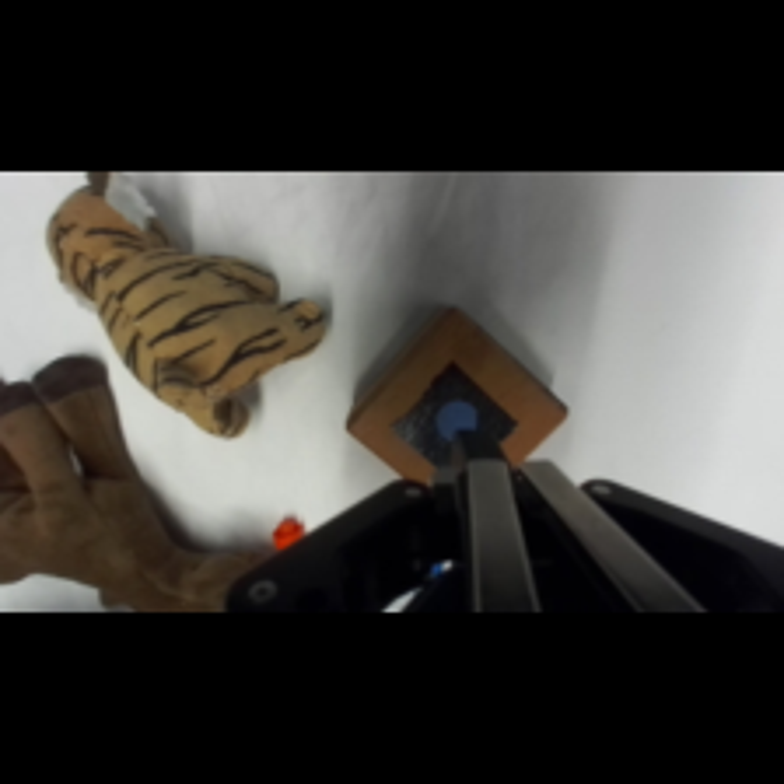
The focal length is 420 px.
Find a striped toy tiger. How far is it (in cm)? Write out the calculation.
Pixel: (176, 316)
Edges: (47, 230), (269, 371)
Size in pixels = sqrt((269 - 47)**2 + (371 - 230)**2) = 263 px
Real size ~ 12.1 cm
Distance from the camera = focal length * real size / size in pixels = 420 * 12.1 / 263 = 19.3 cm
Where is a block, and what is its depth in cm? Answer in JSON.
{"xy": [460, 397], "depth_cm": 22.4}
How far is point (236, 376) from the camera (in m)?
0.191
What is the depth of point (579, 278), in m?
0.246
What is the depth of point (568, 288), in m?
0.248
